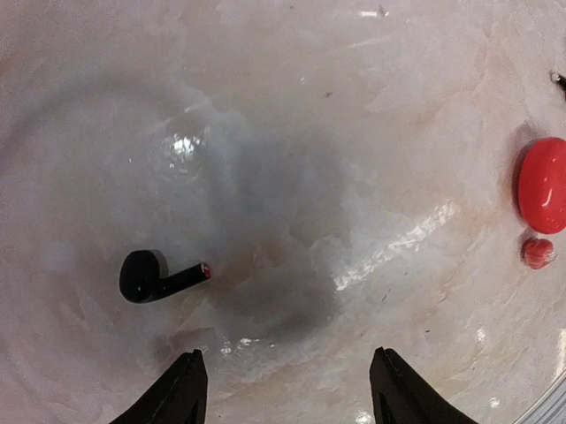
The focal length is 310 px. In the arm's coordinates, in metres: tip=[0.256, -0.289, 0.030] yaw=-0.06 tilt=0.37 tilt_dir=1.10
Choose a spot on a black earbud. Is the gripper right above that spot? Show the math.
Black earbud: at (142, 286)
Where the gripper would land: (278, 335)
Error right in the image ≈ -0.047 m
Error up in the image ≈ 0.026 m
Image right, in the arm's axes = (cos(yaw), sin(yaw)) = (cos(-0.06), sin(-0.06)) = (0.998, -0.060)
Image up, in the arm's axes = (-sin(yaw), cos(yaw)) = (0.060, 0.998)
Move = error right * image right + error up * image up = -0.047 * (0.998, -0.060) + 0.026 * (0.060, 0.998) = (-0.045, 0.029) m
Target = tip + move = (0.256, -0.289) + (-0.045, 0.029) = (0.211, -0.260) m
Length of the move = sqrt((-0.045)^2 + 0.029^2) = 0.054 m
Lined up (within 0.02 m)? 0.054 >= 0.02, so no
